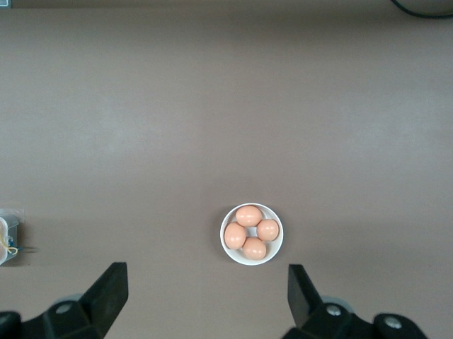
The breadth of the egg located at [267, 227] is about 4.0 cm.
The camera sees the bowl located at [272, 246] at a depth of 53.0 cm.
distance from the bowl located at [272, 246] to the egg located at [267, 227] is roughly 4.2 cm
